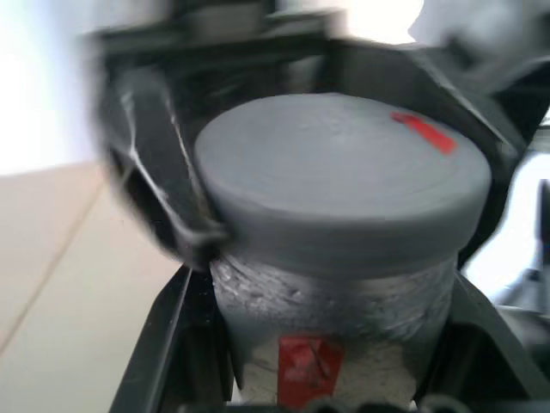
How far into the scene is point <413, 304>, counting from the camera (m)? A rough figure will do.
0.06

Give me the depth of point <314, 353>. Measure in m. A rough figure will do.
0.06

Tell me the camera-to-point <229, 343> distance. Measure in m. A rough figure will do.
0.07

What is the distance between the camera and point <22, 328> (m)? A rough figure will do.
0.32

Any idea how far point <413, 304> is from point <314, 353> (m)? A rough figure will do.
0.02

